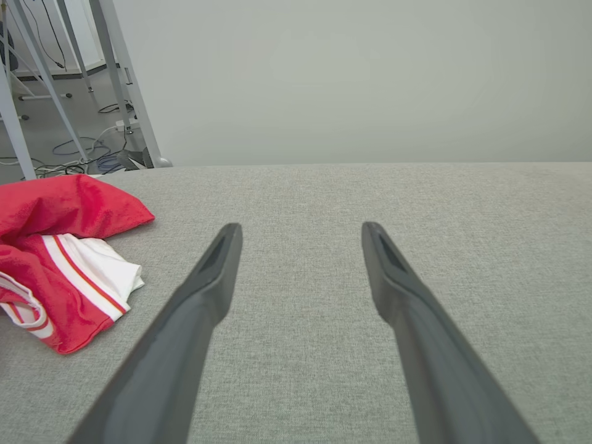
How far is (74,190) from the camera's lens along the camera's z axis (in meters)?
0.29

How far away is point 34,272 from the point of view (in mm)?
228

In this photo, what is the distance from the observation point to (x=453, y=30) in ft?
1.70

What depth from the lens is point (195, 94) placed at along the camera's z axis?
2.070 feet

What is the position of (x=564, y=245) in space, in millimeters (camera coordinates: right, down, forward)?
(266, 23, 296)

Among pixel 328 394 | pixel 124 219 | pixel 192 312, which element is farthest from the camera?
pixel 124 219

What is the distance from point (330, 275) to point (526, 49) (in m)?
0.58

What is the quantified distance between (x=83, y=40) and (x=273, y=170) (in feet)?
9.33

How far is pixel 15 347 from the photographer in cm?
23.1

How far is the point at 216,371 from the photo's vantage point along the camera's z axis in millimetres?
215

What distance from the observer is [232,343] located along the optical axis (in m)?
0.23

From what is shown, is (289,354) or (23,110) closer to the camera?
(289,354)

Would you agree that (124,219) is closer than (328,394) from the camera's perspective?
No

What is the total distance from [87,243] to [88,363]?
0.394ft

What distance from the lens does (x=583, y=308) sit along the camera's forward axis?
9.48 inches

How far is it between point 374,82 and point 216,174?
37.0cm

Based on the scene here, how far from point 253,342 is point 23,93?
2.86 m

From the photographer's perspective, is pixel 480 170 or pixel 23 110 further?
pixel 23 110

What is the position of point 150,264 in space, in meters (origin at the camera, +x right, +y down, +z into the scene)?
(-0.143, 0.041, 0.292)

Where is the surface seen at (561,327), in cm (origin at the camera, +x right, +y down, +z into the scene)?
(20.3, 8.1, 22.9)

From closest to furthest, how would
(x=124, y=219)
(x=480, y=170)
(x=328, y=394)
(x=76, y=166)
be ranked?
1. (x=328, y=394)
2. (x=124, y=219)
3. (x=480, y=170)
4. (x=76, y=166)

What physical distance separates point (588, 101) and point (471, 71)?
24.8cm

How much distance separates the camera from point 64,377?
0.21 metres
